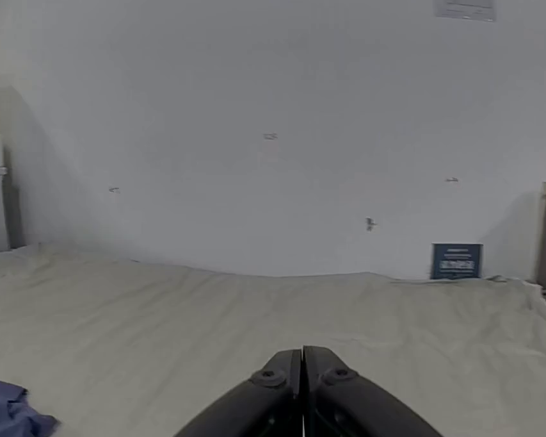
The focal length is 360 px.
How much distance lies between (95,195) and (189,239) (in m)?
0.465

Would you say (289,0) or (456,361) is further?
(289,0)

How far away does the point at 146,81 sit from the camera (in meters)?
1.265

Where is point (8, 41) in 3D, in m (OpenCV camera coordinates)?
(-1.394, -0.866, 1.410)

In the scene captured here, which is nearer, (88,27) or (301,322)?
(301,322)

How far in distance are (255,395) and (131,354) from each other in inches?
28.20

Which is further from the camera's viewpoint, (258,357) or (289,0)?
(289,0)

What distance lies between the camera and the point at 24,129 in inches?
57.24

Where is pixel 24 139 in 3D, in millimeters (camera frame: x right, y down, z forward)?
(-1196, -351, 1462)

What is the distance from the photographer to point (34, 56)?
1.378m

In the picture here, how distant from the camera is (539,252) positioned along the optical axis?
3.138 ft

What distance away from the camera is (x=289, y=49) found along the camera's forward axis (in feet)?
3.711

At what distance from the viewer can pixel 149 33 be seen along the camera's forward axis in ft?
4.031

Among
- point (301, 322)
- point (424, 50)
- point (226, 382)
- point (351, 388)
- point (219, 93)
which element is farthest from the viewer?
point (219, 93)

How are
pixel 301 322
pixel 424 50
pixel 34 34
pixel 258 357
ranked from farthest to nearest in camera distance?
pixel 34 34 → pixel 424 50 → pixel 301 322 → pixel 258 357

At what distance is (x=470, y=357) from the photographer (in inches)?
24.92

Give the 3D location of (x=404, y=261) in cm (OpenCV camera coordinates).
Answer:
(44.1, 14.8, 117.1)

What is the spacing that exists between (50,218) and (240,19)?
3.904ft

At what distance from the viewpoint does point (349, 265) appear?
1.215 m

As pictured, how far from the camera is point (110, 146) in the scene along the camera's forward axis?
53.07 inches

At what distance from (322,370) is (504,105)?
125.4 cm

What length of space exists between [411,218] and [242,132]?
0.640m

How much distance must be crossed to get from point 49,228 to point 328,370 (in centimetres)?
175.9
